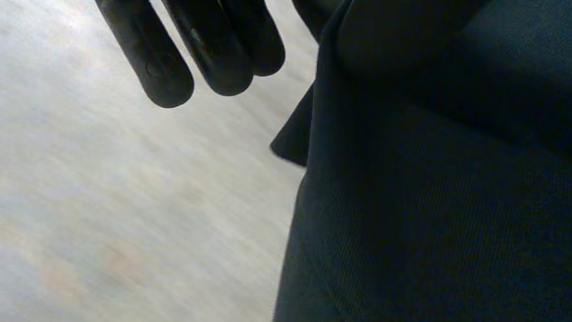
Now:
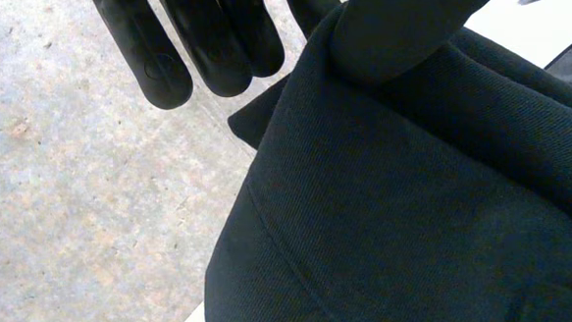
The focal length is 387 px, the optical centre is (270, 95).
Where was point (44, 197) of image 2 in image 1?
out of view
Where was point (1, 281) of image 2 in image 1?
out of view
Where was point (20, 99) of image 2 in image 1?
[135, 230]
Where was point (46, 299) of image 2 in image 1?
out of view
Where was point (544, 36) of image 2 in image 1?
out of view
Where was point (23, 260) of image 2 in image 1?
out of view
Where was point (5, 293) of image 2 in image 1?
out of view
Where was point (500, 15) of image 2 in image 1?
out of view
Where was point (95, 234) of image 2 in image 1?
out of view
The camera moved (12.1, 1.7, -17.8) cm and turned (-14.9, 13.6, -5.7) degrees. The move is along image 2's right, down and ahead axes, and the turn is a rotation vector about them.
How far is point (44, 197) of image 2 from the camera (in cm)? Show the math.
In image 1: out of view, so can't triangulate
Estimated depth: about 60.1 cm
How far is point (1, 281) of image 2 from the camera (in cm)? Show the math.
In image 1: out of view, so can't triangulate
Estimated depth: about 56.8 cm
